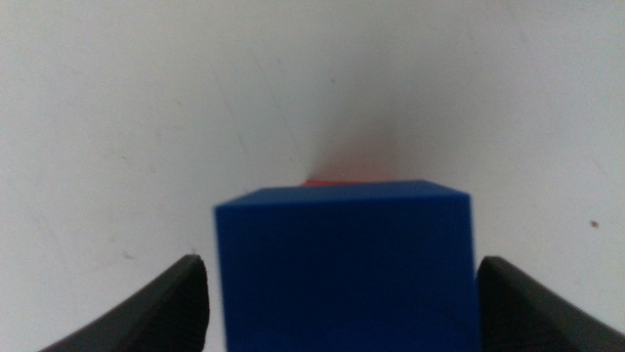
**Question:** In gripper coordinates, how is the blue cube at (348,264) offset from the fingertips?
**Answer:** Right 0.2 inches, up 0.3 inches, forward 0.1 inches

